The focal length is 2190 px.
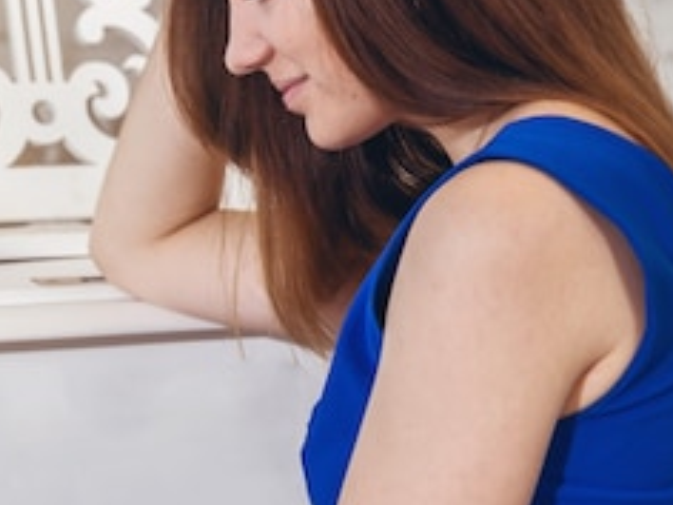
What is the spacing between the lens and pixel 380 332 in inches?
55.1

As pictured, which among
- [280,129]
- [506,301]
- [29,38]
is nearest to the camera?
[506,301]

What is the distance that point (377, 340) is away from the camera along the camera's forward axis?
1.39 metres

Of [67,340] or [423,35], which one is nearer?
[423,35]

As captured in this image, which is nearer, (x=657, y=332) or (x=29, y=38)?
(x=657, y=332)

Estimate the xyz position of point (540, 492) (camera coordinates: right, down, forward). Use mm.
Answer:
(127, 149, 1366)

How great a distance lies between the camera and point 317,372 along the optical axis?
78.5 inches

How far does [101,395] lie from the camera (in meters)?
1.92

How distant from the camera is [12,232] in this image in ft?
7.02

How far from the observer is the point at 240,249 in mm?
1875

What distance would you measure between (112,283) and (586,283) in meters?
0.72

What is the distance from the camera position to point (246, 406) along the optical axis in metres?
1.97

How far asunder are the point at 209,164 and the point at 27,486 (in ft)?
1.06

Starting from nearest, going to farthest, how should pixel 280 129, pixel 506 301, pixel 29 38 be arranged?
pixel 506 301 < pixel 280 129 < pixel 29 38

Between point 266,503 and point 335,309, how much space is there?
29 centimetres

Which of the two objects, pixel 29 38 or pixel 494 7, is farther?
pixel 29 38

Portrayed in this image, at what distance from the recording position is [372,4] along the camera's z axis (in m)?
1.35

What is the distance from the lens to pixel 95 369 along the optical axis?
1.91 meters

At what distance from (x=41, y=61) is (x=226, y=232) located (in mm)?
361

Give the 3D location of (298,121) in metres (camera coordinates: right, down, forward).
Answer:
(-0.03, -0.10, 1.70)

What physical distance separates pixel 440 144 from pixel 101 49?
2.16 meters

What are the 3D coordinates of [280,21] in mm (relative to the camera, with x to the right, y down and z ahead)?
(-36, -148, 1407)

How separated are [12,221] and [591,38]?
0.84 m
